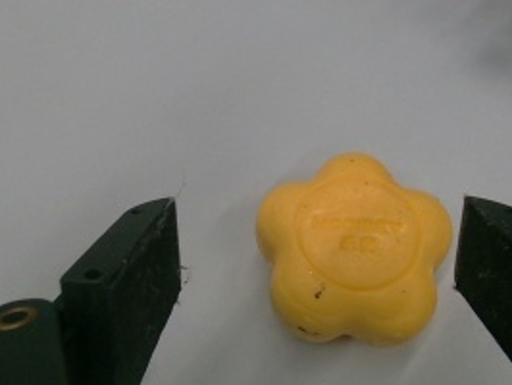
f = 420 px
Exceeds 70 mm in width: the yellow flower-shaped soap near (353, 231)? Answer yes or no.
no
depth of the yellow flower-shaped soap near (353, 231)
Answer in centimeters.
approximately 12.8 cm
